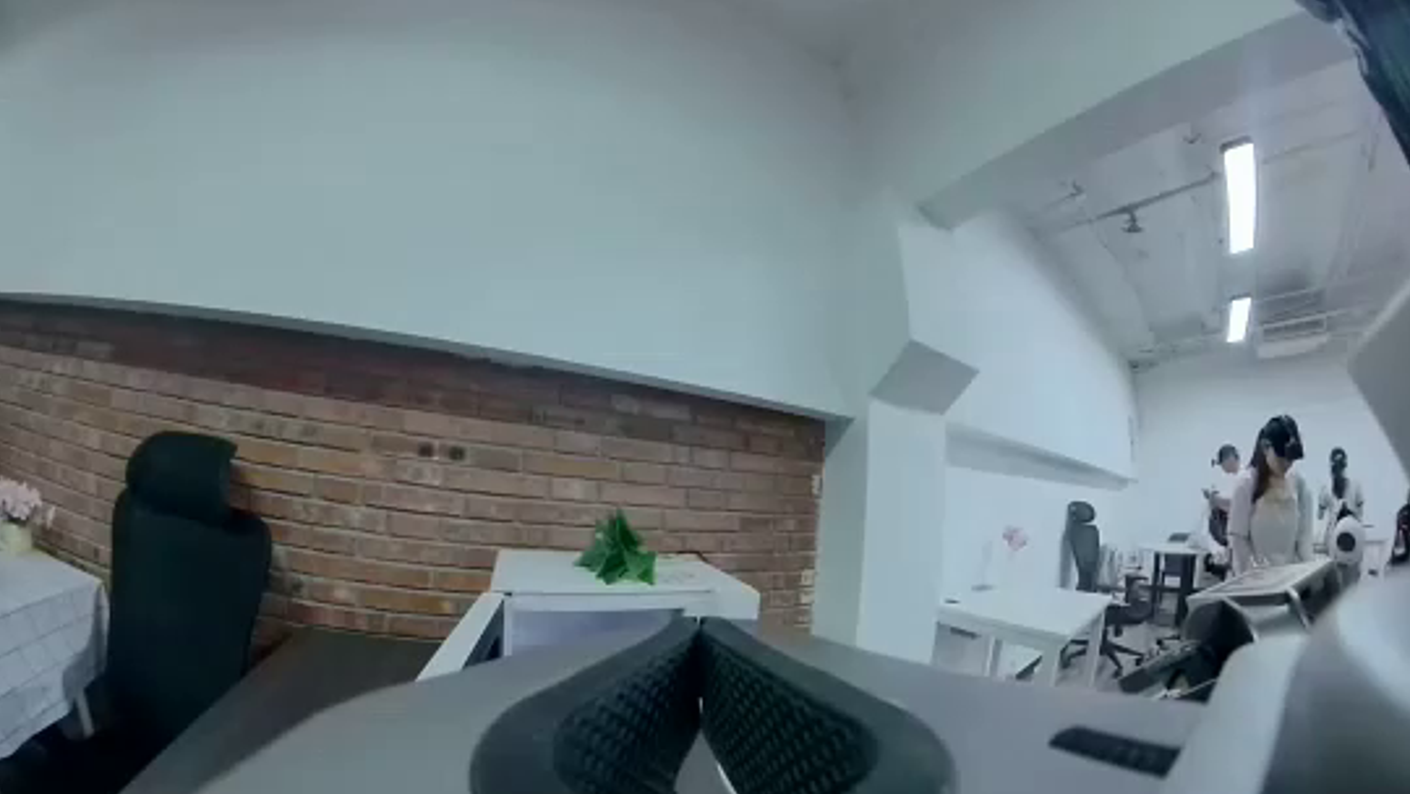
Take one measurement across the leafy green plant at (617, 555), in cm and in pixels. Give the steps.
Real size ≈ 12.1 cm
Opposite edges: (595, 533), (645, 583)
Size in the image = √((645 - 595)² + (583 - 533)²) = 71 px
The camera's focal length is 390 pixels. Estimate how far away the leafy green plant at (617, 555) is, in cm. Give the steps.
Distance = focal length · real size / size in the image = 390 · 12.1 / 71 = 66.5 cm
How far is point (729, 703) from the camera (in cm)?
9.0
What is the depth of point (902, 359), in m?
1.04
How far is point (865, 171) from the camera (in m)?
1.32
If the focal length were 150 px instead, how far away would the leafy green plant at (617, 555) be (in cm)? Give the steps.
Distance = focal length · real size / size in the image = 150 · 12.1 / 71 = 25.6 cm
